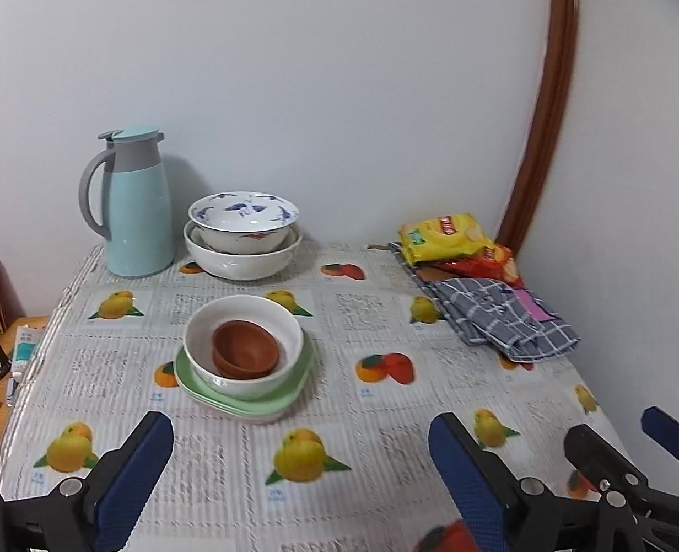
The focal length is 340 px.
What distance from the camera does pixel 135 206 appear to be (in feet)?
1.420

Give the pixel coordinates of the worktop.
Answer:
(334,491)

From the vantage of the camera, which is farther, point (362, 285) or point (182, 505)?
point (362, 285)

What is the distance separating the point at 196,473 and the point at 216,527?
0.058 meters

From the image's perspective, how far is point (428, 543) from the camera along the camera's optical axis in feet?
0.775

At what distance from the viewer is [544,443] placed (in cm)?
36.0

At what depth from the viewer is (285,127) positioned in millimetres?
580

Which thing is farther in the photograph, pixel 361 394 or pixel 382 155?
pixel 382 155

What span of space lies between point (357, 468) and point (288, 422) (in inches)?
3.49

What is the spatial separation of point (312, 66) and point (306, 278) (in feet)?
1.277

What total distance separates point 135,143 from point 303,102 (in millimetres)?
304

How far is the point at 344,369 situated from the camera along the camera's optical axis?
41.0 cm

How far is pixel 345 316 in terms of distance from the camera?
501 mm

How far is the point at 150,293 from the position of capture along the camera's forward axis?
0.454 metres

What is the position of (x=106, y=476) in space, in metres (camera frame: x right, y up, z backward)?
(-0.059, -0.050, -0.060)

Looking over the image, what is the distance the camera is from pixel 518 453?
0.342 meters

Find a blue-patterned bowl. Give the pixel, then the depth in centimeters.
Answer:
(243,218), 60.1 centimeters

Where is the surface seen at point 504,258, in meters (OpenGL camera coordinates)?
(0.354, 0.046, -0.667)

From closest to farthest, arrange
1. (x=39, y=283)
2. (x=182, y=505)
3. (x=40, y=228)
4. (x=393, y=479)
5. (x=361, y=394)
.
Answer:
(x=182, y=505), (x=393, y=479), (x=361, y=394), (x=40, y=228), (x=39, y=283)

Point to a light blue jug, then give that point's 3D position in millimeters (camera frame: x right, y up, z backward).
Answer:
[139,210], at (-295, 108, -440)

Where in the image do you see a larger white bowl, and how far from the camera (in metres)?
(243, 262), 0.470 metres
